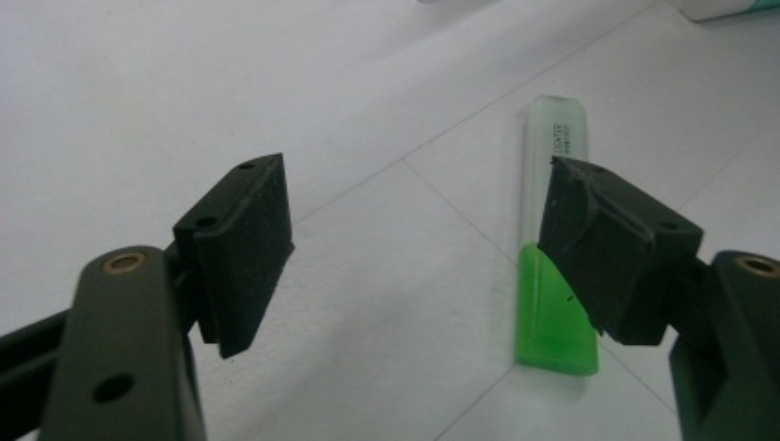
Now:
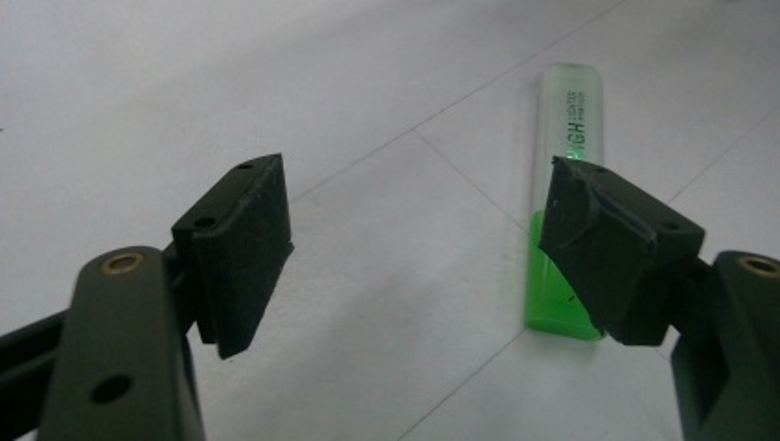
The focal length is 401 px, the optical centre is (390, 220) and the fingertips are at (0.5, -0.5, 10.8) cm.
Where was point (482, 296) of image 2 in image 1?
[473, 330]
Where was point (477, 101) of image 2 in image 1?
[465, 132]
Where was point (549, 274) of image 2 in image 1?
[539, 309]
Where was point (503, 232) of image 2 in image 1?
[492, 265]
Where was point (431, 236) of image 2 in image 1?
[421, 268]
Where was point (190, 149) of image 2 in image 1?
[176, 177]
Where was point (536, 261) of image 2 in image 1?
[525, 296]
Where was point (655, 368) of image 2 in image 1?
[645, 403]
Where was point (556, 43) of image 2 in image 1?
[540, 75]
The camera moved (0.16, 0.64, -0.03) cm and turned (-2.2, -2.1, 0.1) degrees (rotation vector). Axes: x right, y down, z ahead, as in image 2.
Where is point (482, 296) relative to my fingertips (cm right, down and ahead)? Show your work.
Match in image 1: (473, 330)
Lens distortion: small
Without the rotation = (473, 330) rotated by (2.2, 2.1, -0.1) degrees = (488, 314)
Disparity in y = 314 - 296 = 18 px
Pixels from centre = 314 - 220 = 94 px
Depth = (focal length * move down - pixels from centre * move ahead) / disparity = (401 * 0.64 - 94 * (-0.03)) / 18 = (256.64 - (-2.82)) / 18 = 259.46 / 18 = 14.4 cm
Right of the camera = (x - centre x) * depth / focal length = (482 - 390) * 14.4 / 401 = 3.3 cm
Down from the camera = (y - centre y) * depth / focal length = (296 - 220) * 14.4 / 401 = 2.7 cm
Offset = (right, down, depth) - fingertips = (3.3, 2.7, 14.4) - (0.5, -0.5, 10.8) = (2.8, 3.2, 3.6) cm
Between the fingers? no
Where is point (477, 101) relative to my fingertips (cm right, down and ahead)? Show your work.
Match in image 1: (465, 132)
Lens distortion: small
Without the rotation = (465, 132) rotated by (2.2, 2.1, -0.1) degrees = (481, 115)
Disparity in y = 115 - 101 = 14 px
Pixels from centre = 115 - 220 = -105 px
Depth = (focal length * move down - pixels from centre * move ahead) / disparity = (401 * 0.64 - (-105) * (-0.03)) / 14 = (256.64 - 3.15) / 14 = 253.49 / 14 = 18.1 cm
Right of the camera = (x - centre x) * depth / focal length = (477 - 390) * 18.1 / 401 = 3.9 cm
Down from the camera = (y - centre y) * depth / focal length = (101 - 220) * 18.1 / 401 = -5.4 cm
Offset = (right, down, depth) - fingertips = (3.9, -5.4, 18.1) - (0.5, -0.5, 10.8) = (3.4, -4.9, 7.3) cm
Between the fingers? no
